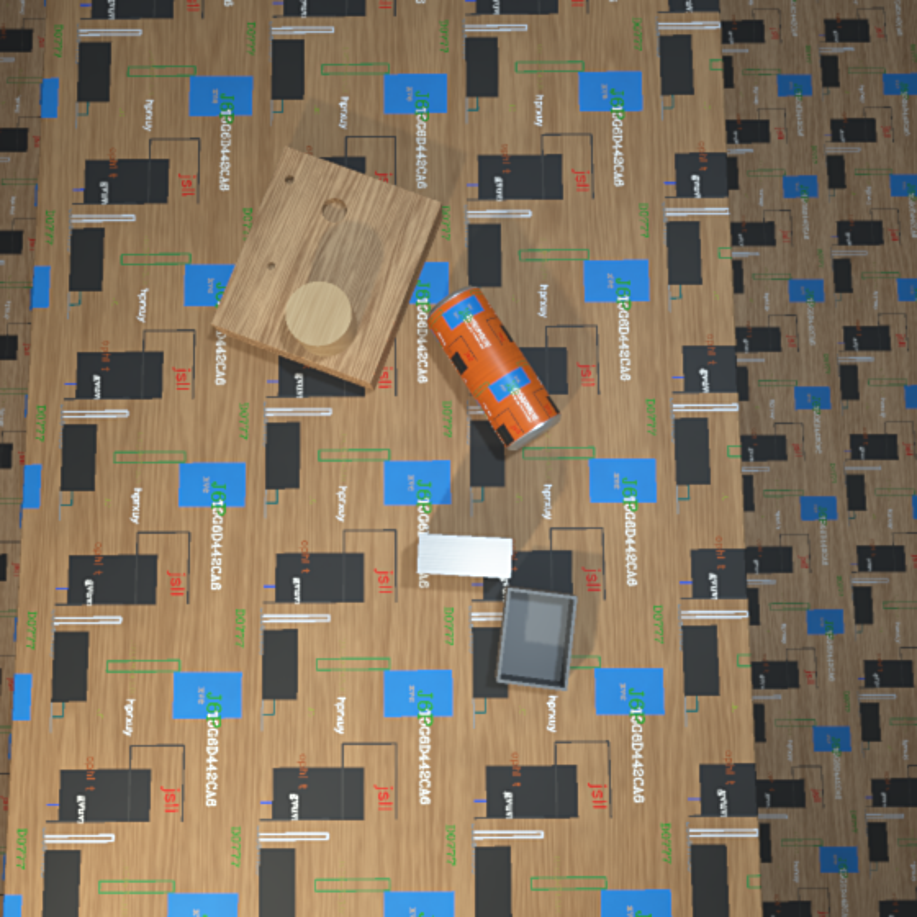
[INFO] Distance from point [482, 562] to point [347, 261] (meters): 0.274 metres
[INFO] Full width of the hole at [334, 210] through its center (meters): 0.021 metres
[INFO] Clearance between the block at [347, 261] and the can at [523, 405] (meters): 0.023 metres
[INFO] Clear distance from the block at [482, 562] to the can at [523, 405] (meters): 0.072 metres
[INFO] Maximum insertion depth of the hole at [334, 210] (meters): 0.008 metres
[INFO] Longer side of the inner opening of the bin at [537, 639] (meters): 0.070 metres
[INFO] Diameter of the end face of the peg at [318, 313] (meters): 0.052 metres
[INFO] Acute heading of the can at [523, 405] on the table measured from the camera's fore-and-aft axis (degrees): 30 degrees
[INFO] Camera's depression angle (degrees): 84 degrees
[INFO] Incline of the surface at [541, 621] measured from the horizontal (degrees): 0 degrees
